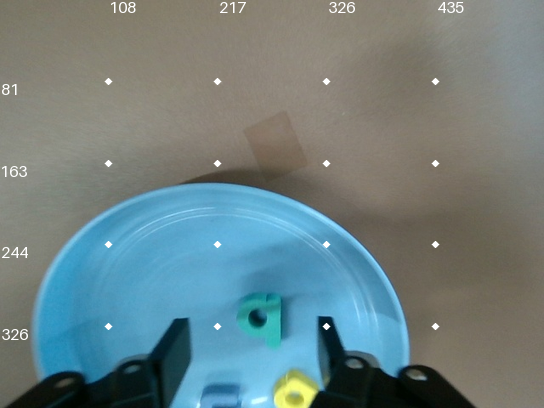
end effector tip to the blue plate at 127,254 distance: 3.1 in
